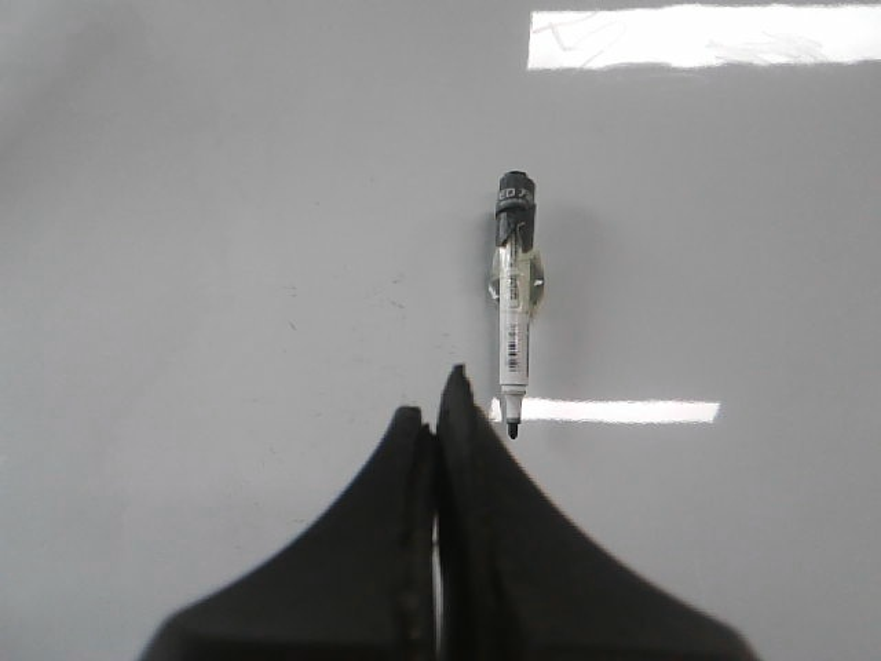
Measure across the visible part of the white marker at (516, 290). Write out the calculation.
Real size ≈ 13.4 cm
Endpoints: (516, 171), (516, 434)
Apparent size = 434 - 171 = 263 px
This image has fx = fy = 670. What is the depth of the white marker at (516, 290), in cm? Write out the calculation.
Distance = focal length * real size / apparent size = 670 * 13.4 / 263 = 34.1 cm
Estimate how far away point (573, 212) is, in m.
0.375
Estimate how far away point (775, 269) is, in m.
0.367
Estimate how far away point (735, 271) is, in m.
0.367
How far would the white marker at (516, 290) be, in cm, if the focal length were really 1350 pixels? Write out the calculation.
Distance = focal length * real size / apparent size = 1350 * 13.4 / 263 = 68.8 cm
